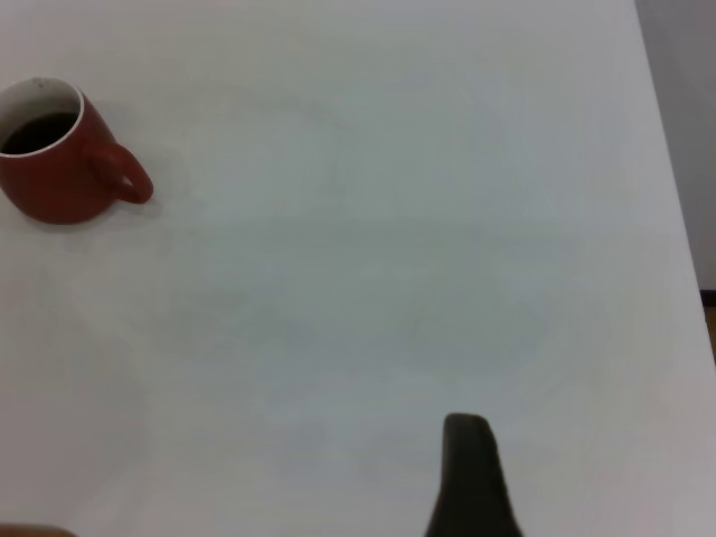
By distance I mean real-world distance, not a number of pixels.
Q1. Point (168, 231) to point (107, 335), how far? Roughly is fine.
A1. 98mm

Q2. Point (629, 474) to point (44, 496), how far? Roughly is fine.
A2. 392mm

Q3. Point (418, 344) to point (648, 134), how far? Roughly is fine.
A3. 294mm

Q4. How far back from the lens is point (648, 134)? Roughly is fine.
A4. 610mm

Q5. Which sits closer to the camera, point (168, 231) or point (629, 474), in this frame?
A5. point (629, 474)

